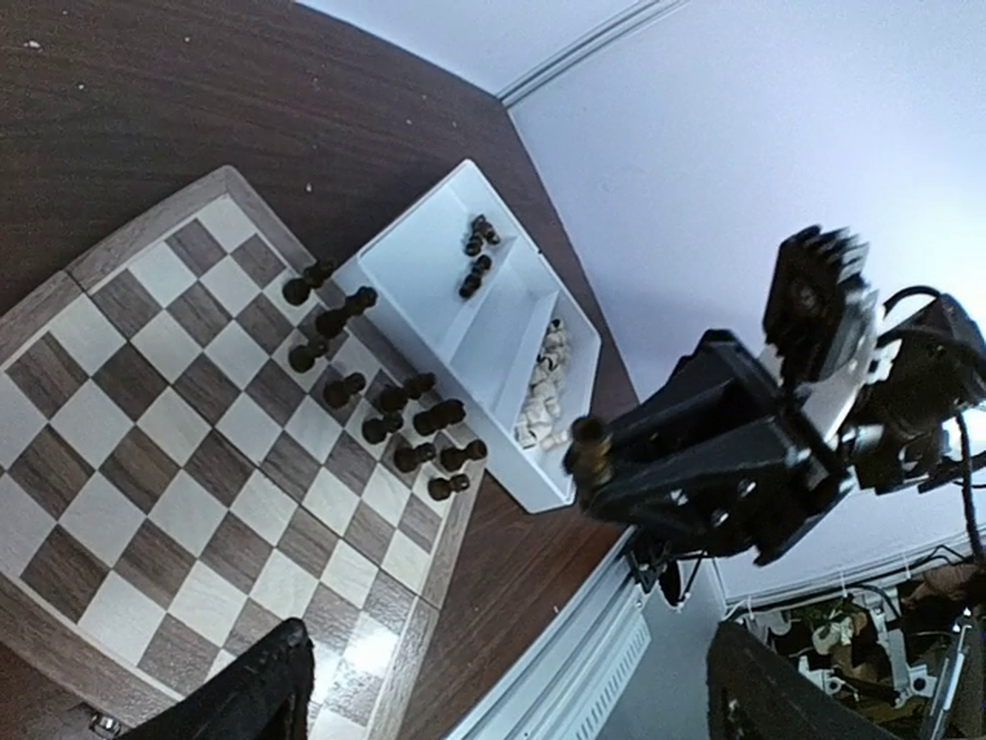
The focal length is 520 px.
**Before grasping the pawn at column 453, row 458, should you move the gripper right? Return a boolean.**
False

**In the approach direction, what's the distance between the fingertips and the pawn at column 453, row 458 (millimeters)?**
Roughly 240 millimeters

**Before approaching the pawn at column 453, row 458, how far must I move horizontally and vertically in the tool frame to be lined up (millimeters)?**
Left by 40 millimeters, down by 105 millimeters

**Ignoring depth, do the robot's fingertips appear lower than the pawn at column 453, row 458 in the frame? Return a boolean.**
True

